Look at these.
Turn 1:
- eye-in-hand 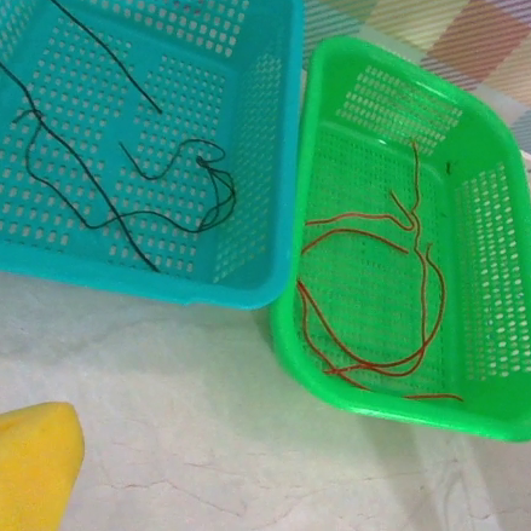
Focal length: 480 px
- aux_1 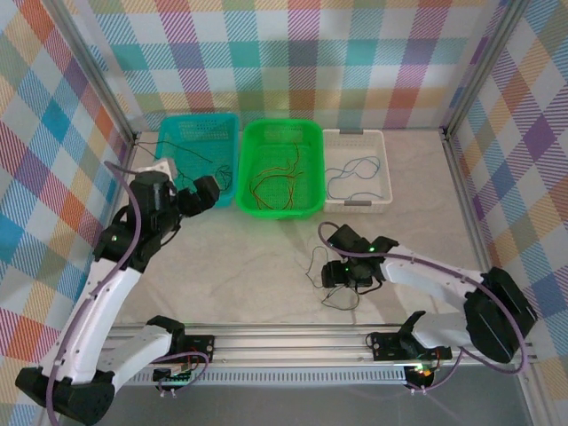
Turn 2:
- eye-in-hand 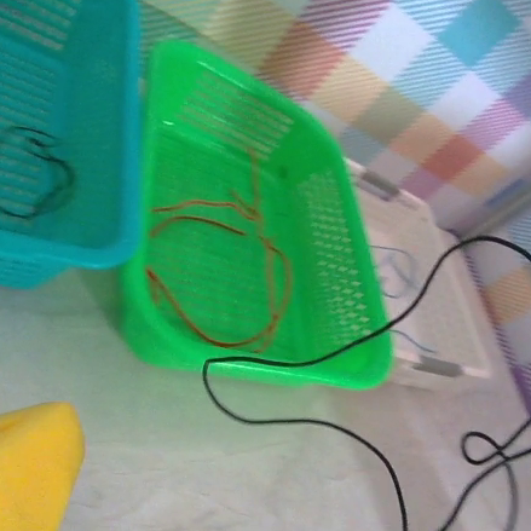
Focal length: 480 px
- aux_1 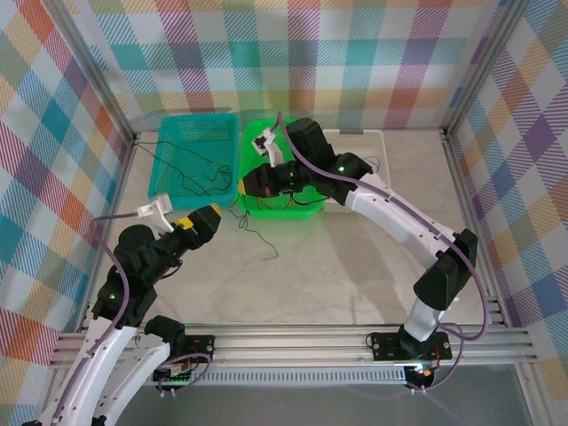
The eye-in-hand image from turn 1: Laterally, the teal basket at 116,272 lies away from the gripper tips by 4 inches left.
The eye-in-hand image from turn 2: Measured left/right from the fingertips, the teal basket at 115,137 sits 6 inches left.
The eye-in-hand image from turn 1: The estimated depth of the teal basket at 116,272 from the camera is 11 inches.
